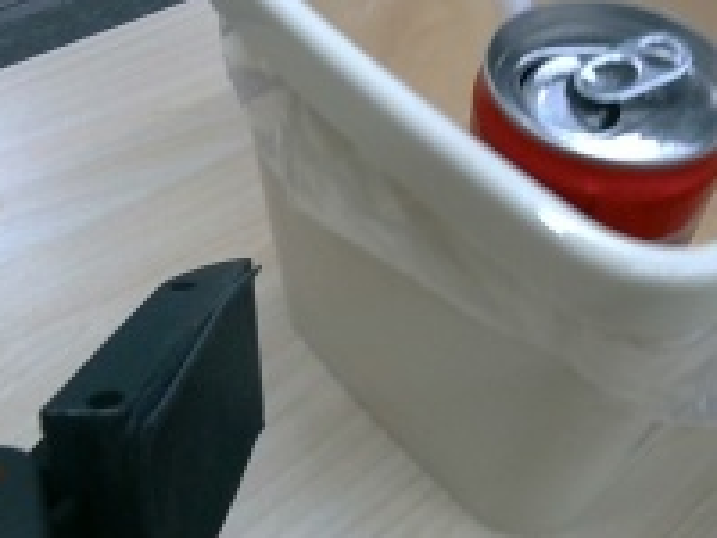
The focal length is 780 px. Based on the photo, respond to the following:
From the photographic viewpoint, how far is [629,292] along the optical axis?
0.431 feet

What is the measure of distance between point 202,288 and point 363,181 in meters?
0.09

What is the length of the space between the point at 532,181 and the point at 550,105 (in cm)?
1.6

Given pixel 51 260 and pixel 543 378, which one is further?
pixel 51 260

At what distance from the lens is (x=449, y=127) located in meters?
0.15

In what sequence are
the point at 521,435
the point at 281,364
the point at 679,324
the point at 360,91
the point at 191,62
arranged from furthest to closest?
1. the point at 191,62
2. the point at 281,364
3. the point at 521,435
4. the point at 360,91
5. the point at 679,324

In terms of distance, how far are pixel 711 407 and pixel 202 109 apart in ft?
0.92

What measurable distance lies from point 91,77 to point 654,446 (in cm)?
30.9

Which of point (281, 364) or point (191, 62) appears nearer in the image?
point (281, 364)

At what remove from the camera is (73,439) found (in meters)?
0.07

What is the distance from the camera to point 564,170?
0.14 meters

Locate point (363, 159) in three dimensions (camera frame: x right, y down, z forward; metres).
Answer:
(0.002, -0.024, 0.170)

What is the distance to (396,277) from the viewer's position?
201mm

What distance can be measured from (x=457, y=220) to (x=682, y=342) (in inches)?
1.93

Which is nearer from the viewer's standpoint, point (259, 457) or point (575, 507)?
point (575, 507)

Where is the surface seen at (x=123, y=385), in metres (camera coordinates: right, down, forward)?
(-0.021, 0.010, 0.073)

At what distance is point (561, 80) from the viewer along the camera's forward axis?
155 mm

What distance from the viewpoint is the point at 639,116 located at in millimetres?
148

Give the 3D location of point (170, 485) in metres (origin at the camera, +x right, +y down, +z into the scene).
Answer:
(-0.017, 0.020, 0.075)

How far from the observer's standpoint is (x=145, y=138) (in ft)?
1.20

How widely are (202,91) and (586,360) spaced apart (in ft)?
0.93

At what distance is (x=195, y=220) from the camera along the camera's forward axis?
336 mm

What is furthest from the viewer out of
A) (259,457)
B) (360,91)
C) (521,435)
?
(259,457)
